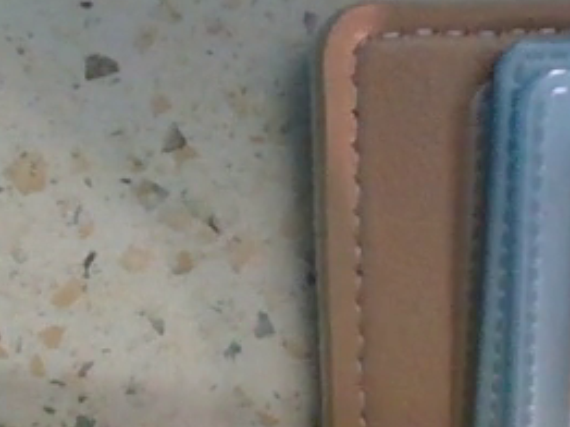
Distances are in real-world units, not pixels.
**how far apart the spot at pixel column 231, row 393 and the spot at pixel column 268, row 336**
Approximately 0.7 cm.

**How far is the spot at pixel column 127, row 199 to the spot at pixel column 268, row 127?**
Approximately 1.5 cm.

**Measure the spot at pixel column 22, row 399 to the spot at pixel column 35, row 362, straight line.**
Approximately 0.4 cm.

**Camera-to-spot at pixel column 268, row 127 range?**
Approximately 8.3 cm.

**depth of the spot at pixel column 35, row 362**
Approximately 8.2 cm.

